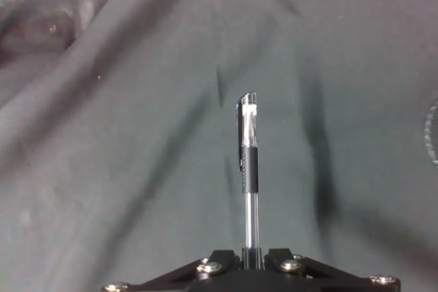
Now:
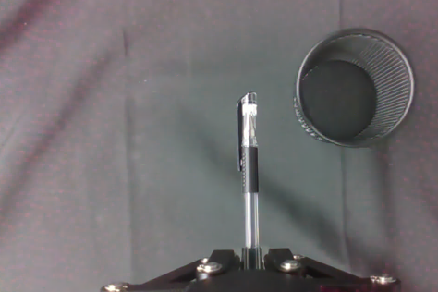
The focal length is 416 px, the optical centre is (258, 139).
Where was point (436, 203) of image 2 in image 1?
out of view
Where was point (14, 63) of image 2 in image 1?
[89, 124]
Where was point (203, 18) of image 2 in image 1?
[307, 51]
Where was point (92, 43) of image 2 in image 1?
[181, 92]
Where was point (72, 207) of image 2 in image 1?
hidden
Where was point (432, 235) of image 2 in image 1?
out of view
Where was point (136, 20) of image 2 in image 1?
[229, 61]
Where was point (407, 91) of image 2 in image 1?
out of view
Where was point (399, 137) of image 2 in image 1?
out of view
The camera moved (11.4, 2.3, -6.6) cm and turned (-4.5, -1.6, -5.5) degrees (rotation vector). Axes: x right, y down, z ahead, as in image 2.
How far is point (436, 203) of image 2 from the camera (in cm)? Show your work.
In image 1: out of view, so can't triangulate
Estimated depth: about 40.2 cm
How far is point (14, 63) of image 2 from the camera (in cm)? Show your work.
In image 1: (89, 124)
Lens distortion: small
Corrected for the turn = (89, 124) rotated by (4.5, 1.6, 5.5) degrees = (105, 76)
Parallax in x = 105 - 14 = 91 px
Pixels from centre = 105 - 258 = -153 px
Depth = (focal length * move right - pixels from centre * move ahead) / parallax = (416 * 11.4 - (-153) * (-6.6)) / 91 = (4742.4 - 1009.8) / 91 = 3732.6 / 91 = 41.0 cm
